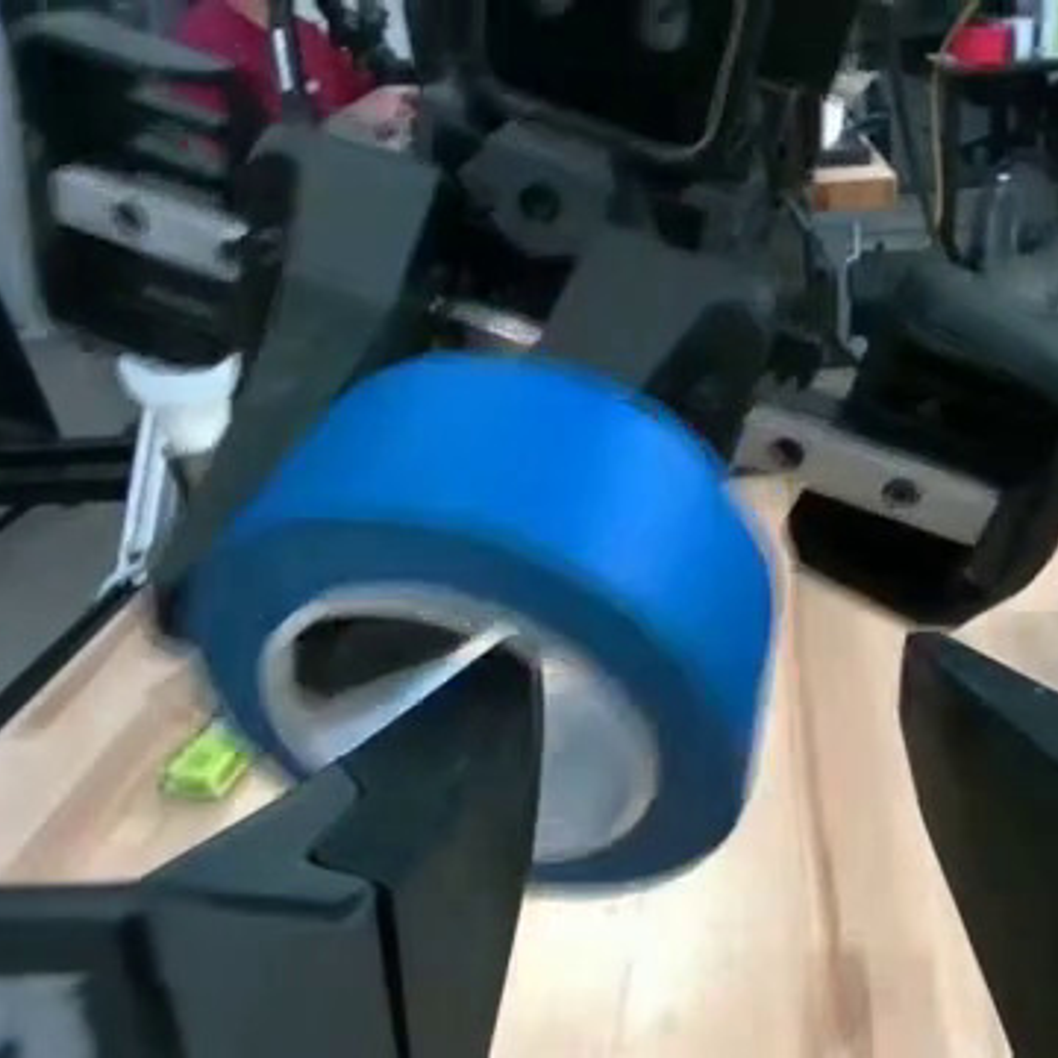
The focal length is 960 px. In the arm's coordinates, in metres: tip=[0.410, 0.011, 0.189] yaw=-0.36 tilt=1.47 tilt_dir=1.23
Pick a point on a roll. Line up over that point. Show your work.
Roll: pixel (489, 624)
Spot straight below the gripper: below the picture
Error right in the picture ≈ -0.022 m
Error up in the picture ≈ -0.017 m (as if seen from straight overhead; perspective puts the point's pixel above the landing spot)
Picture right, in the arm's axes = (cos(yaw), sin(yaw)) = (cos(-0.36), sin(-0.36)) = (0.936, -0.352)
Picture up, in the arm's axes = (-sin(yaw), cos(yaw)) = (0.352, 0.936)
Move = error right × picture right + error up × picture up = -0.022 × (0.936, -0.352) + (-0.017) × (0.352, 0.936) = (-0.027, -0.008) m
New position = tip + move = (0.410, 0.011) + (-0.027, -0.008) = (0.383, 0.003) m
Length of the move = √((-0.027)² + (-0.008)²) = 0.028 m
Lined up before the move (within 0.02 m)? 0.028 ≥ 0.02, so no
